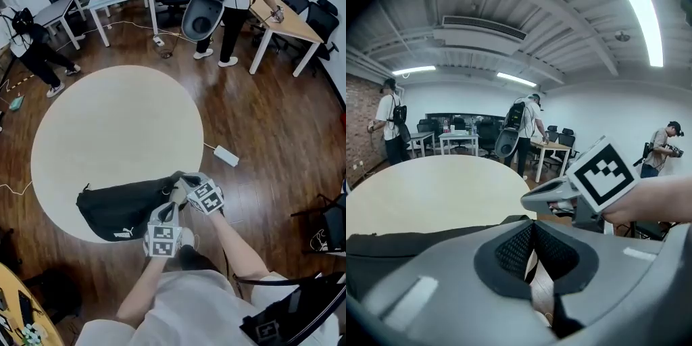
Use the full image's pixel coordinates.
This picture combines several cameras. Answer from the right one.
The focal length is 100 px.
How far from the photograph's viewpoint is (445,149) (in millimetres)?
3466

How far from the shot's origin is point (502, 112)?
3.769 metres

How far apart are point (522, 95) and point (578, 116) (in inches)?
103.36

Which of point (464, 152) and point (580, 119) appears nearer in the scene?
point (580, 119)

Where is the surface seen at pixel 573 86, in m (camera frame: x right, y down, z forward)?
(1.545, -2.605, 2.195)

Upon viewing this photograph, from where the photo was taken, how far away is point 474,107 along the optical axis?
10.976 ft

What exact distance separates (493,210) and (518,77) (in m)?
3.381

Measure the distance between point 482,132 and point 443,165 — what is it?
90.20 inches

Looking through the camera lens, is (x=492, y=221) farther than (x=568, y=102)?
No

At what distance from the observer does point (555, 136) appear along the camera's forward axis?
8.360 feet

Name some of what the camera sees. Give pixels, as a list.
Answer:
- bag (364, 247)

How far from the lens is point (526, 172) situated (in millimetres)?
2419

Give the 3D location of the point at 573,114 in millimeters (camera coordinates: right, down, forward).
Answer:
(1566, -1745, 2473)

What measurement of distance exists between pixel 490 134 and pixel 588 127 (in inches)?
104.17

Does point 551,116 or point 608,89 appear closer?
point 608,89

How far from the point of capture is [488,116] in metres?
3.712

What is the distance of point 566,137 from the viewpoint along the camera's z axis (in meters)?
2.589

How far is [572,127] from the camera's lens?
8.590ft
